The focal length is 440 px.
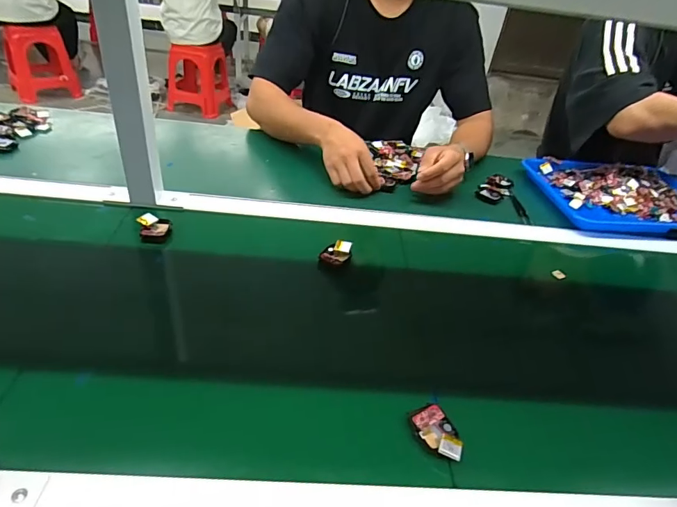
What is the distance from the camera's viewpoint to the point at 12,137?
2.557 feet

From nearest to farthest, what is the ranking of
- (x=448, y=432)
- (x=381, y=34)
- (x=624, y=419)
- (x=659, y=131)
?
1. (x=448, y=432)
2. (x=624, y=419)
3. (x=659, y=131)
4. (x=381, y=34)

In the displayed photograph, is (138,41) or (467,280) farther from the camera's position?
(467,280)

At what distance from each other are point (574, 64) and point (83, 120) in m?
1.040

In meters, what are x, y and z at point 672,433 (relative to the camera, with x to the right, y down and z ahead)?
(0.346, 0.186, 0.460)

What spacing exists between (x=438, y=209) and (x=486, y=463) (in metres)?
0.421

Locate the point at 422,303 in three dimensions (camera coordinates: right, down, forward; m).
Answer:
(0.270, 0.163, 1.435)

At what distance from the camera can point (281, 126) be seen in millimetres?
845

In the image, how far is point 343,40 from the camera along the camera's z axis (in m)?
0.935

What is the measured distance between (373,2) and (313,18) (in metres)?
0.129

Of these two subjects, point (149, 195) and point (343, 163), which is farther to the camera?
point (343, 163)

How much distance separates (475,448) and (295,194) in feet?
1.949

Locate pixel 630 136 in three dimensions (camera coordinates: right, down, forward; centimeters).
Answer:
(53.4, -21.4, 81.4)

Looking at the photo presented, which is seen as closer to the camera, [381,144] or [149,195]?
[149,195]

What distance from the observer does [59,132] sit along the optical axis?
2.704ft

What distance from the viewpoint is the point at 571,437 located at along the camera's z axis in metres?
0.537

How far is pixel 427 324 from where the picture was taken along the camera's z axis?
143.2 centimetres

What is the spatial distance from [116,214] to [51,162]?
226 millimetres

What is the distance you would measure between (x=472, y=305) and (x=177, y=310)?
2.934 feet

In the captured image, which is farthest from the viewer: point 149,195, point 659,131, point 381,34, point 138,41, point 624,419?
point 381,34

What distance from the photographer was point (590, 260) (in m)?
1.243

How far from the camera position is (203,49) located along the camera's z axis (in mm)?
2588

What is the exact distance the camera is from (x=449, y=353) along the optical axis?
1.414 m
